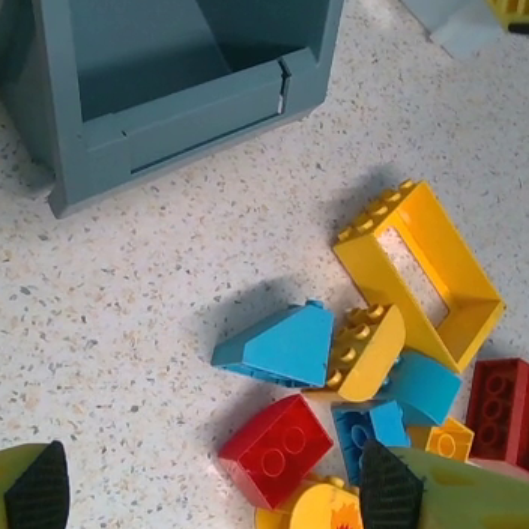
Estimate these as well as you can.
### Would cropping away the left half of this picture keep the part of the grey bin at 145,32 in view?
No

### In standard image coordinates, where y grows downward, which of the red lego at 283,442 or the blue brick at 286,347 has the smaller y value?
The blue brick

